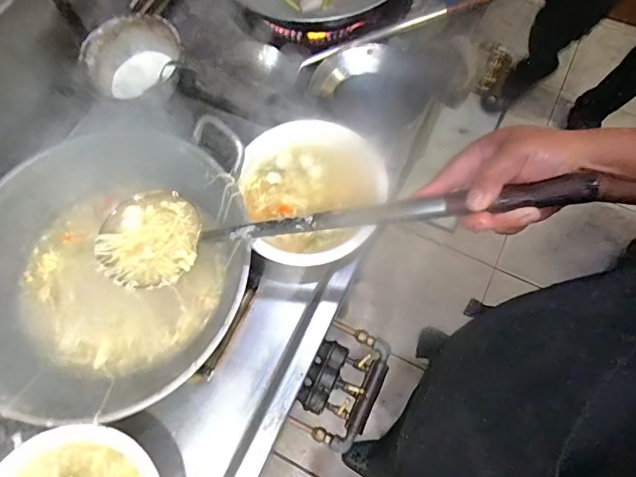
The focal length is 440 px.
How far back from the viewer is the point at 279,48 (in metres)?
0.836

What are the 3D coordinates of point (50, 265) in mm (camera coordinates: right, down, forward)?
(-396, 40, 655)

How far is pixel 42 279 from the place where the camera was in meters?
0.648

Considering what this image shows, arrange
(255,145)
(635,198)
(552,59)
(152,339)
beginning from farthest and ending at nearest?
1. (552,59)
2. (255,145)
3. (152,339)
4. (635,198)

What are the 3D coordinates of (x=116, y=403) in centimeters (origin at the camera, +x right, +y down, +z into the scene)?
(-23.0, 18.9, 50.6)

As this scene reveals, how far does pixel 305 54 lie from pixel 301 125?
0.238m

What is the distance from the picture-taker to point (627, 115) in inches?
65.93

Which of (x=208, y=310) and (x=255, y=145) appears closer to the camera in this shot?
(x=208, y=310)

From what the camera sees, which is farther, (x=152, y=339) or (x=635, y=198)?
(x=152, y=339)

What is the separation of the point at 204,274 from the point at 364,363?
0.273 meters

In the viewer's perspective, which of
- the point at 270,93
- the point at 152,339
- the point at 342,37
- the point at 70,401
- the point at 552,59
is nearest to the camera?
the point at 70,401

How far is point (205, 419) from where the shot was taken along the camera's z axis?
0.622 metres

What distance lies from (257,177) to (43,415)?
415 mm

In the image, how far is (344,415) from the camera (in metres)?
0.648

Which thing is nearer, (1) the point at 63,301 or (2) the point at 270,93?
(1) the point at 63,301

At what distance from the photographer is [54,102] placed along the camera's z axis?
663 millimetres

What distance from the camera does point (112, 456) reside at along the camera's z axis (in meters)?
0.534

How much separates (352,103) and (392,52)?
0.414ft

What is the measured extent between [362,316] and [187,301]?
973mm

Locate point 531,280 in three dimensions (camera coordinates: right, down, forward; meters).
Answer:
(0.695, 0.137, 1.442)

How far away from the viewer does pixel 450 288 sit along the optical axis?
4.942 ft

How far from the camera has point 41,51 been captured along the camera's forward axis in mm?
670

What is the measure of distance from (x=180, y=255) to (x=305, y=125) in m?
0.291
